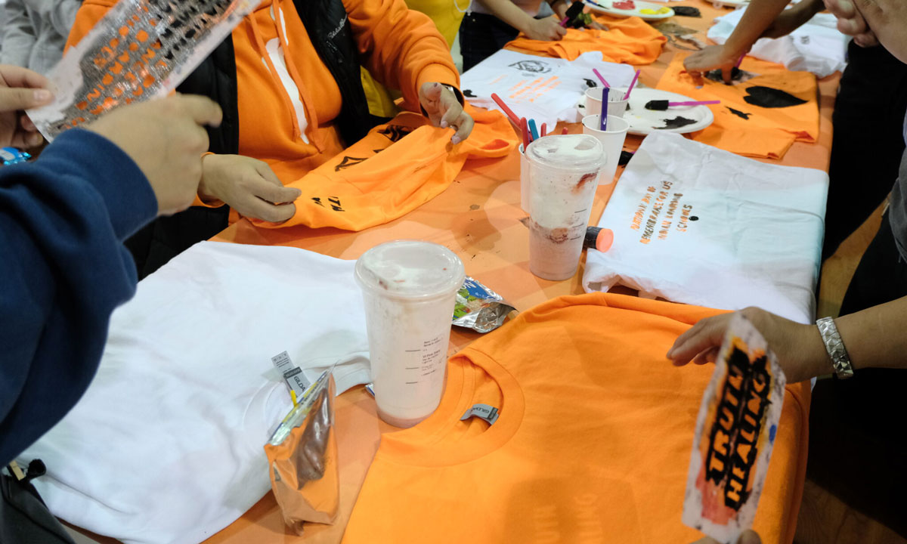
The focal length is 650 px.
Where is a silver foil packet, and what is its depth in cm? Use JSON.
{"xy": [307, 459], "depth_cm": 50.0}
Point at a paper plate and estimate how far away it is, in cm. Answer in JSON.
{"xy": [659, 118], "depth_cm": 118.1}
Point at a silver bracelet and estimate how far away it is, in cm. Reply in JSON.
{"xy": [835, 347], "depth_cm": 62.4}
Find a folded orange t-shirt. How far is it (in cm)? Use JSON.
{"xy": [393, 171], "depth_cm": 96.2}
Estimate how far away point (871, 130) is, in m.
1.26
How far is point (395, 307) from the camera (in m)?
0.53
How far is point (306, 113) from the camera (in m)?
1.08
